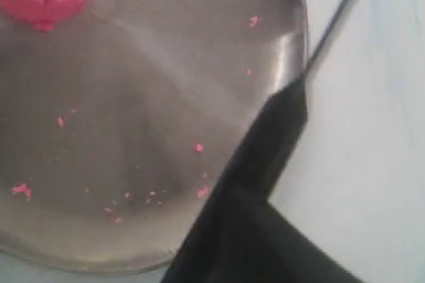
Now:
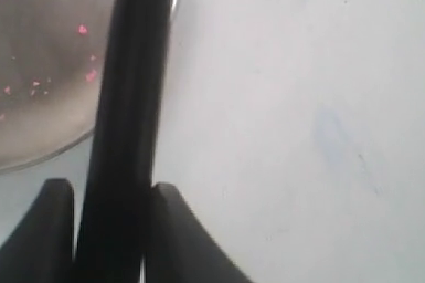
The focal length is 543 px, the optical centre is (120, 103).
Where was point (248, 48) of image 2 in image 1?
[356, 183]
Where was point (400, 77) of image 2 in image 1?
out of view
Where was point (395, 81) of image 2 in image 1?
out of view
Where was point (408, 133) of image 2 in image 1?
out of view
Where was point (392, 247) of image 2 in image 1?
out of view
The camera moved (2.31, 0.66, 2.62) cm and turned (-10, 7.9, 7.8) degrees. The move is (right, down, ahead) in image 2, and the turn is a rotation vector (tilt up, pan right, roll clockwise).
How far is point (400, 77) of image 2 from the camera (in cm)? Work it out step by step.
Same point in image 1: out of view, so can't triangulate
Depth ≈ 48.0 cm
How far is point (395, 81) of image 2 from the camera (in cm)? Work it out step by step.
Same point in image 1: out of view, so can't triangulate
Depth ≈ 47.5 cm
